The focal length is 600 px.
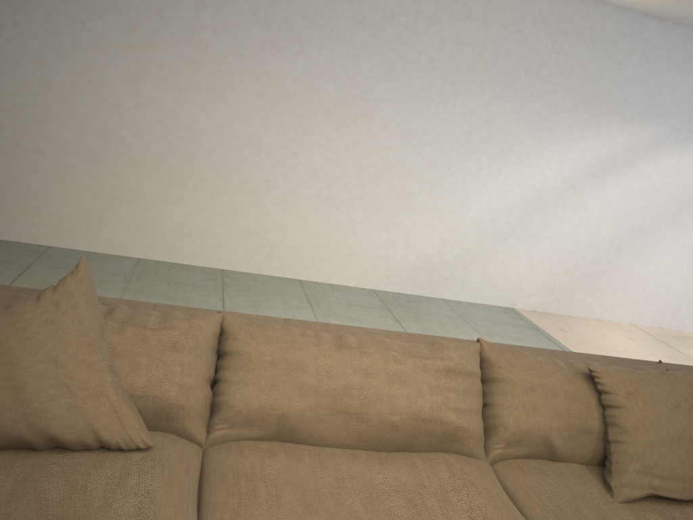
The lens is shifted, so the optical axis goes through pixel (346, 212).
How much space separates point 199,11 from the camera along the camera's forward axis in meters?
4.02

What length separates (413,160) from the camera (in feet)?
14.9

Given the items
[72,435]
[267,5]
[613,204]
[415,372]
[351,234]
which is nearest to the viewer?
[72,435]

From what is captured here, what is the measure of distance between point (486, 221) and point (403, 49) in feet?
4.90

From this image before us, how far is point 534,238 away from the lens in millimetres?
4884

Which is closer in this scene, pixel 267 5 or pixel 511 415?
pixel 511 415

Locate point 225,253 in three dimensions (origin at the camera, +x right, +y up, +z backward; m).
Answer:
(-0.89, -0.30, -4.37)

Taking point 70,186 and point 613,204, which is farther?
point 613,204

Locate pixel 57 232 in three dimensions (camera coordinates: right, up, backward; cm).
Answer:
(-198, -14, -411)

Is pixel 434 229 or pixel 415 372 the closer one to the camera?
pixel 415 372

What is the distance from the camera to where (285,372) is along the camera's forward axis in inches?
62.2

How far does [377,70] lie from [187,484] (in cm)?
347

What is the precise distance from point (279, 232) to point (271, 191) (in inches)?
12.4

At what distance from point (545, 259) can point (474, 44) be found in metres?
1.85

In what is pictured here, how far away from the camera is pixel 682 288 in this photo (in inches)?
208

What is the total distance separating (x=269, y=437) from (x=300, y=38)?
3.19 m

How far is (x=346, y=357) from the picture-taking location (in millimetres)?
1632

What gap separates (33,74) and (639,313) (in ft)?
16.8

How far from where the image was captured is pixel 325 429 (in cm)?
158

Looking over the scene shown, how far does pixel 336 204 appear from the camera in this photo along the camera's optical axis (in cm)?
448

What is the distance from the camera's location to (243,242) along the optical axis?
439 centimetres

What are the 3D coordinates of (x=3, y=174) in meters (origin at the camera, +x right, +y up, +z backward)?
(-2.27, 0.26, -3.96)

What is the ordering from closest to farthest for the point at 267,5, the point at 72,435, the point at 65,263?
the point at 72,435 → the point at 65,263 → the point at 267,5
